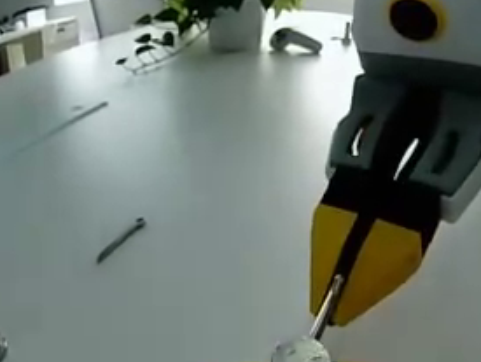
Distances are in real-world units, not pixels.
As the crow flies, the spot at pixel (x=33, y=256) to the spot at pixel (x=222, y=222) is 6.0 inches.
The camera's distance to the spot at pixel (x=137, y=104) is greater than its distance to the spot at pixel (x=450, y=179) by 15.3 inches.
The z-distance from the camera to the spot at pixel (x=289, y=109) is 19.2 inches.
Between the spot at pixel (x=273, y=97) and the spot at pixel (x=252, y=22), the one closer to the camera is the spot at pixel (x=273, y=97).
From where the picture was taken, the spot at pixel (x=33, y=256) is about 9.8 inches away.
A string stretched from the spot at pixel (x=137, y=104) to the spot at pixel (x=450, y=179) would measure 18.6 inches.
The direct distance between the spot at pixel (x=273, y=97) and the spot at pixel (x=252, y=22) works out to 14.6 inches.
